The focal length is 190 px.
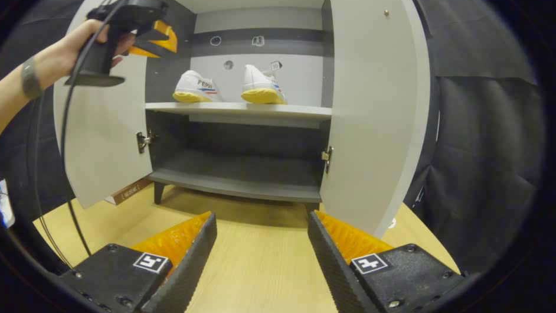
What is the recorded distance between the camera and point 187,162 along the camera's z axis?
583 mm

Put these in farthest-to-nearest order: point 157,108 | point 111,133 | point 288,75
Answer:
point 288,75, point 157,108, point 111,133

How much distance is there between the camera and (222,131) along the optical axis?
2.298ft

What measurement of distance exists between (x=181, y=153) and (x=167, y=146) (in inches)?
3.99

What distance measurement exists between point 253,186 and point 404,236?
0.500 metres

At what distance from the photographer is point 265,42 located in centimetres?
55.7

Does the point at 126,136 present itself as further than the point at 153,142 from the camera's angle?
No

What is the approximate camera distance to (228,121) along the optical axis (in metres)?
0.685

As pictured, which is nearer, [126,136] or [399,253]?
[399,253]

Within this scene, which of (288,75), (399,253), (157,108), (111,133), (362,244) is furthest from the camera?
(288,75)

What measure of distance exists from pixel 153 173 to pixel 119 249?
0.500 meters

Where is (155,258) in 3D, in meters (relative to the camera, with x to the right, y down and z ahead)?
(-0.056, 0.055, 0.066)

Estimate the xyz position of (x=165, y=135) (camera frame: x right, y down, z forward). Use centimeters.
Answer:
(-34.7, -7.6, 53.0)

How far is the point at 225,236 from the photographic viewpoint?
0.449 metres

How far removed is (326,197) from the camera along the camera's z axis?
0.402 m

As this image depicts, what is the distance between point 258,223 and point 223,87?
51.7 cm

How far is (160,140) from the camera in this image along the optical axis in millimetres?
509

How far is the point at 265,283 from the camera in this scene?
12.31 inches

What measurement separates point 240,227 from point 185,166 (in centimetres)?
27.3

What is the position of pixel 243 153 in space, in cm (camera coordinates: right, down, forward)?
(-12.6, -1.5, 70.9)

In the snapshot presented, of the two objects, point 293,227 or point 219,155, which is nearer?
point 293,227

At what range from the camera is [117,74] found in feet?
0.923

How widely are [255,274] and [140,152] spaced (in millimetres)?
443
